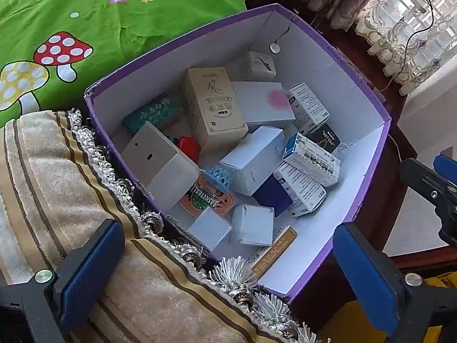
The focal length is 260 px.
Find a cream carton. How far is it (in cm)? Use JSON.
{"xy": [215, 103], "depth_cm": 30.3}
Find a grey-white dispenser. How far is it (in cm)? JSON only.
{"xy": [159, 166], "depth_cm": 26.2}
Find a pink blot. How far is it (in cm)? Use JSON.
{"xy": [278, 99], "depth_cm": 36.3}
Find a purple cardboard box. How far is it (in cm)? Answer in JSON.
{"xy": [321, 67], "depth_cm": 36.3}
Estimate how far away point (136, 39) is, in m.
0.236
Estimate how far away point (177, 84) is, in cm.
31.7
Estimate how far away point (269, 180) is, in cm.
31.6
